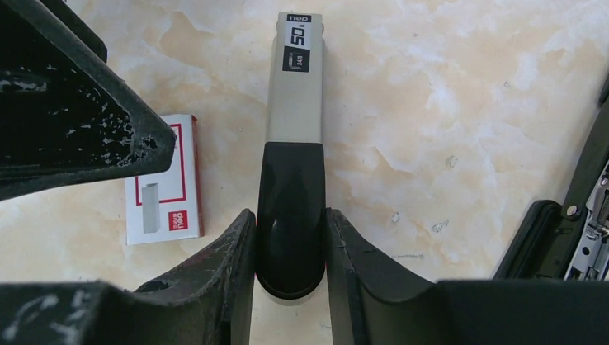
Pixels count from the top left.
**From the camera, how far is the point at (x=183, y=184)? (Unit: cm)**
19.1 centimetres

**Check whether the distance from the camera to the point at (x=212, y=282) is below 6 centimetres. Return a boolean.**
false

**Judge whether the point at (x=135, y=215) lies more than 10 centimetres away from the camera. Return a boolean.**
true

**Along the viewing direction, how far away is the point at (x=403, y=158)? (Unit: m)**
0.207 metres

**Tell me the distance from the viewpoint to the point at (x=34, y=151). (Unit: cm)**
7.4 centimetres

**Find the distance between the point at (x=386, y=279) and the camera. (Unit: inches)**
3.0 inches

